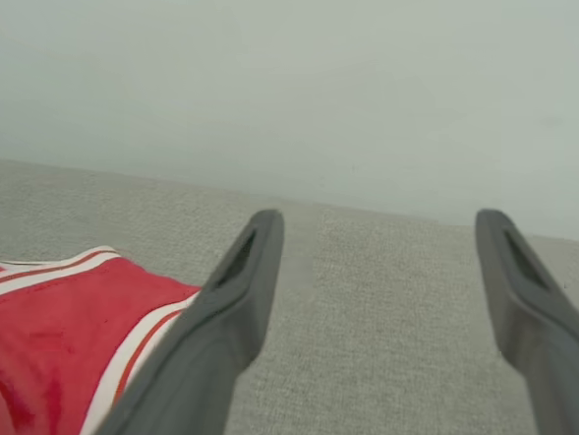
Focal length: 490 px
[request] What's the 3D distance the spot at pixel [83, 103] to the spot at pixel [354, 105]? Tell me briefly.
[reply] About 35.4 cm apart.
[request] Which one is more in the foreground, the spot at pixel [484, 103] or the spot at pixel [83, 103]? Answer in a sentence.
[reply] The spot at pixel [484, 103] is nearer the lens.
[request] Which of the spot at pixel [258, 234] and the spot at pixel [409, 19] is at the greater distance from the camera? Answer in a sentence.
[reply] It's the spot at pixel [409, 19].
[request] Compare the spot at pixel [141, 31] with the spot at pixel [141, 314]: which one is closer to the camera? Answer in a sentence.
[reply] The spot at pixel [141, 314] is closest.
